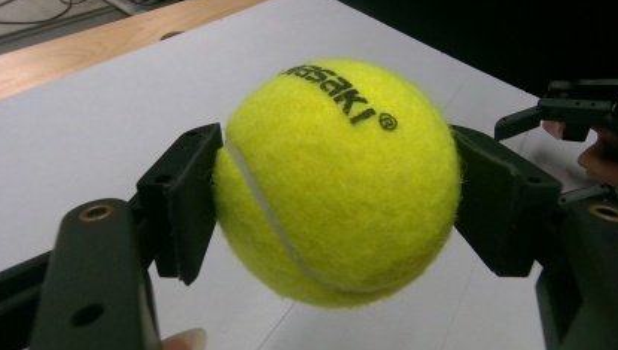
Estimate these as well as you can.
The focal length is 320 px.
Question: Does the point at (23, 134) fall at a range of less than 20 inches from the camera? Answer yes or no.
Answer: yes

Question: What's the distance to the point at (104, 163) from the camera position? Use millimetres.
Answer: Around 254 millimetres.

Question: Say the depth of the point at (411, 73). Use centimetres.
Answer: About 42.1 centimetres from the camera.

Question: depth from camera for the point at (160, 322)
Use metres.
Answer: Maybe 0.190 metres.

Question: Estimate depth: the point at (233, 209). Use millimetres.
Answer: 68 millimetres.

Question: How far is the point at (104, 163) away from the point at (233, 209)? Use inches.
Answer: Looks like 9.3 inches.

